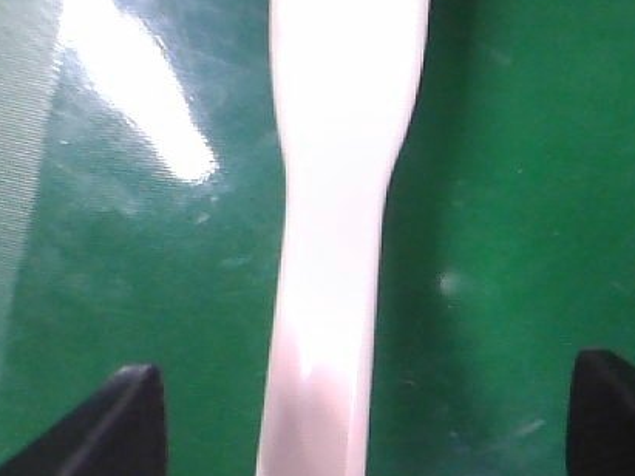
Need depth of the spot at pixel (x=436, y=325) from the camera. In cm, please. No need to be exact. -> 24
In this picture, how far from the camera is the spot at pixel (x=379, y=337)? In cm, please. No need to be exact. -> 24
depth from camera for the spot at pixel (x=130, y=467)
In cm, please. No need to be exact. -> 11
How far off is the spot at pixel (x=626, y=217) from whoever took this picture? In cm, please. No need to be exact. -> 23
